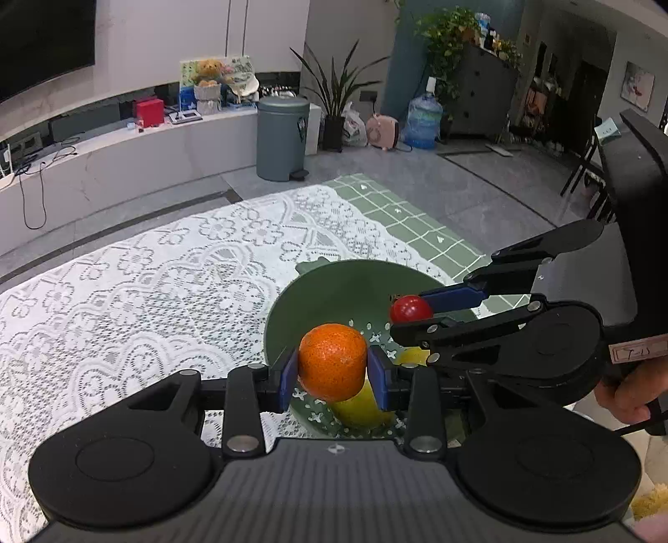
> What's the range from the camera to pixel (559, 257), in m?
0.139 m.
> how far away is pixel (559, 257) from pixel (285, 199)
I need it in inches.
18.9 in.
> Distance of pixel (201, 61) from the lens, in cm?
119.4 cm.
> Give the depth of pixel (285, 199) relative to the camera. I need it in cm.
54.7 cm.
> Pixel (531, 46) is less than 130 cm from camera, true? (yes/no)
No.
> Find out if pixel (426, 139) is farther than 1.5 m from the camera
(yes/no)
Yes.
